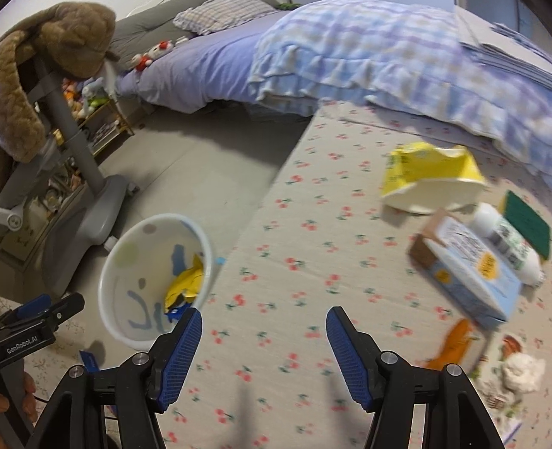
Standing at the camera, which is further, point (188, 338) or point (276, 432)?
point (276, 432)

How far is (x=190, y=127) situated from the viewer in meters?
1.107

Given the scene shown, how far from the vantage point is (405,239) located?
0.703 ft

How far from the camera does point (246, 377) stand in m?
0.171

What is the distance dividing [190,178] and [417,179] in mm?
801

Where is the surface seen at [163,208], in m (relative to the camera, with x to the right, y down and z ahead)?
(-0.406, -0.066, 0.796)

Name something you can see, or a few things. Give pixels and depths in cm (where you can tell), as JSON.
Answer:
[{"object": "orange scrap", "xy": [453, 344], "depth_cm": 13.7}, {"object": "crushed yellow cup", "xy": [429, 179], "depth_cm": 21.3}, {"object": "white tissue wad", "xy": [523, 369]}, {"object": "blue carton", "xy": [468, 272], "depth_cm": 14.6}, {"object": "cherry-print table", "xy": [302, 249], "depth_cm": 23.2}, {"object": "blue checked blanket", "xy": [379, 55]}]

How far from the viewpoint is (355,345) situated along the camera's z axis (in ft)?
0.256

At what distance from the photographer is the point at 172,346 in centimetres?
7.6

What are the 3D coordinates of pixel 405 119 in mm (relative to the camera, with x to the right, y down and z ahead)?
(200, -166, 305)

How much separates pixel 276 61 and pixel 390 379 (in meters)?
0.496

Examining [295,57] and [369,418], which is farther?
[295,57]

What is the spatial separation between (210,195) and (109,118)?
121.9 cm

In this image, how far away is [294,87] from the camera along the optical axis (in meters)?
0.412

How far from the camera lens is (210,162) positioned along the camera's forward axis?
2.878 ft

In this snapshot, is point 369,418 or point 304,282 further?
point 304,282

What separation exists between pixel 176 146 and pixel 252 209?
63.1 centimetres

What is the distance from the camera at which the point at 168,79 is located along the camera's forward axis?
82.6 centimetres
